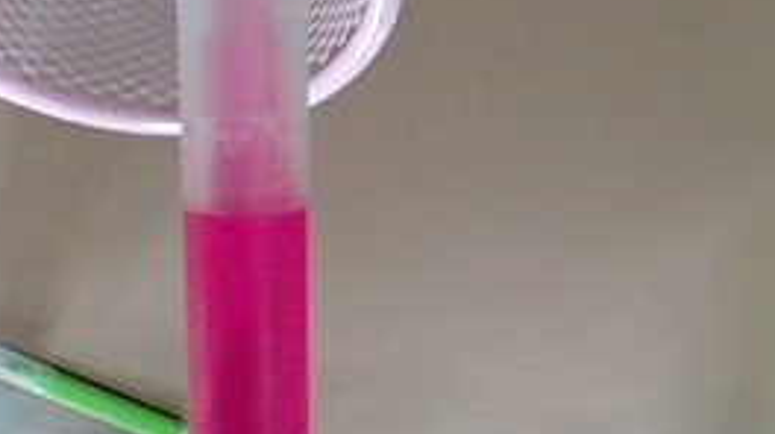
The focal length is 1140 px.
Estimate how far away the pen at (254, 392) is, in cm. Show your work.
Real size ≈ 1.4 cm
Edges: (190, 393), (311, 392)
Size in pixels = sqrt((311 - 190)^2 + (393 - 392)^2) = 121 px
Distance = focal length * real size / size in pixels = 1140 * 1.4 / 121 = 13.2 cm
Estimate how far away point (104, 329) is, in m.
0.53
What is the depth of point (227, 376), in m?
0.13
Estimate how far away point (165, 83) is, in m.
0.21
